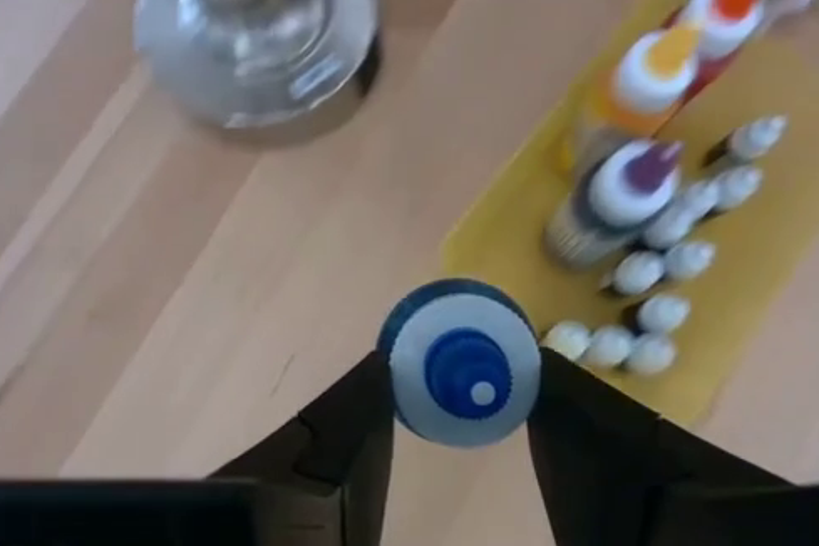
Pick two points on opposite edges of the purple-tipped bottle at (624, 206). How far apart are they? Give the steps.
Real size ~ 3.2 cm
Endpoints: (591, 173), (645, 227)
Size in the image = sqrt((645 - 591)**2 + (227 - 173)**2) = 76 px
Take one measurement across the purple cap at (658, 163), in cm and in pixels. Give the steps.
Real size ~ 2.3 cm
Endpoints: (629, 185), (682, 147)
Size in the image = sqrt((682 - 629)**2 + (185 - 147)**2) = 65 px
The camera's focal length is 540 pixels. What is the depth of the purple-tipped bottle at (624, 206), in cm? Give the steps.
Distance = focal length * real size / size in the image = 540 * 3.2 / 76 = 22.7 cm
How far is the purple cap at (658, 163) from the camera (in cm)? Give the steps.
Distance = focal length * real size / size in the image = 540 * 2.3 / 65 = 19.1 cm
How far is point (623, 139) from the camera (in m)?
0.249
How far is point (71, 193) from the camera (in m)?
0.307
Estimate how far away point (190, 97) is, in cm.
28.8
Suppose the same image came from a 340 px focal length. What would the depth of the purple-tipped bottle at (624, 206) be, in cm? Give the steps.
Distance = focal length * real size / size in the image = 340 * 3.2 / 76 = 14.3 cm
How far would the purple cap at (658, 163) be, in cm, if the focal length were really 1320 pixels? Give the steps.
Distance = focal length * real size / size in the image = 1320 * 2.3 / 65 = 46.7 cm
